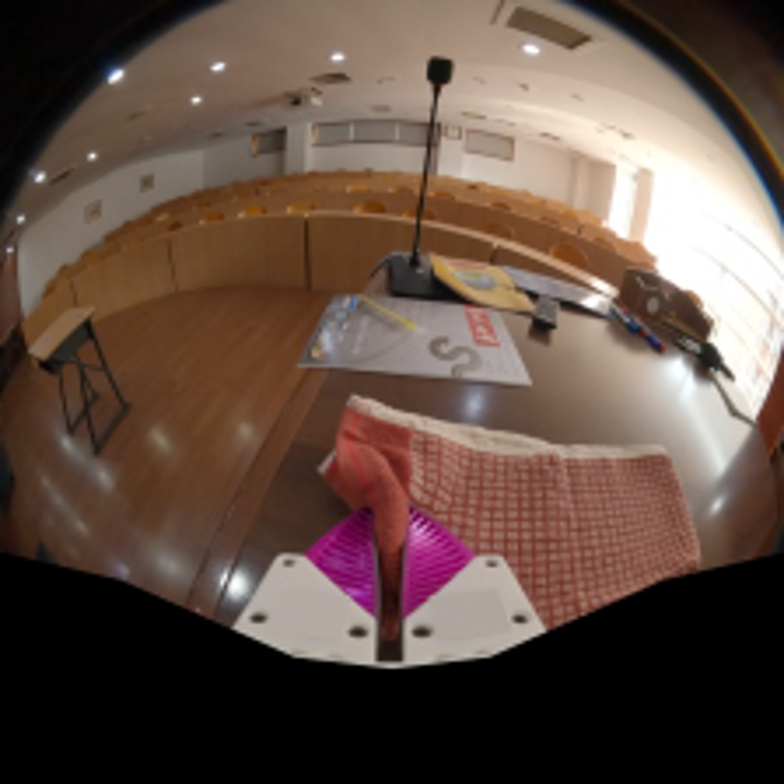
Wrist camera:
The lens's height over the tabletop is 0.214m.
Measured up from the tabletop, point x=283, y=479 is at 0.000m.
